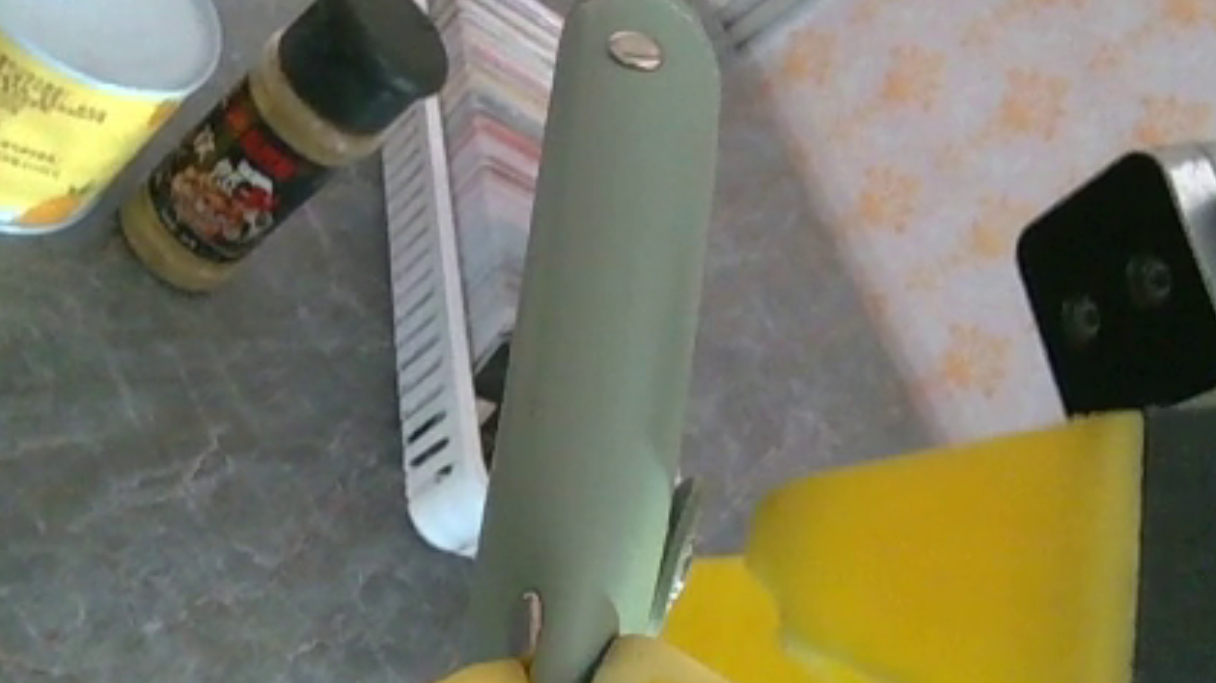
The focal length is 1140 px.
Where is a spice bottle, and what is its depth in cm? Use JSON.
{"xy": [317, 105], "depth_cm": 29.5}
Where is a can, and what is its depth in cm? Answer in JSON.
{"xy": [39, 30], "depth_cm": 26.5}
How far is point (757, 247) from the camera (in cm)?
70.5
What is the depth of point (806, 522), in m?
0.117
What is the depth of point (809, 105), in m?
0.923
